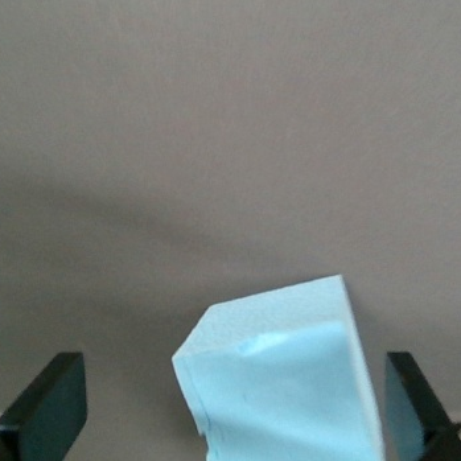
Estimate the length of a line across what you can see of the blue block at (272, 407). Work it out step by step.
True size ≈ 6.1 cm
Edge pixels: (197, 426), (370, 383)
Apparent size = √((370 − 197)² + (426 − 383)²) = 178 px
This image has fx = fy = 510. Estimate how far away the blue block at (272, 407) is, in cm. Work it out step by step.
Depth = focal length × true size / apparent size = 510 × 6.1 / 178 = 17.5 cm
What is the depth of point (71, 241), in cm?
22.8
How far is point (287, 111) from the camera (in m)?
0.214
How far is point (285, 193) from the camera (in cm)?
21.8
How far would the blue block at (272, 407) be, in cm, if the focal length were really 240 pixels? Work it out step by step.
Depth = focal length × true size / apparent size = 240 × 6.1 / 178 = 8.2 cm
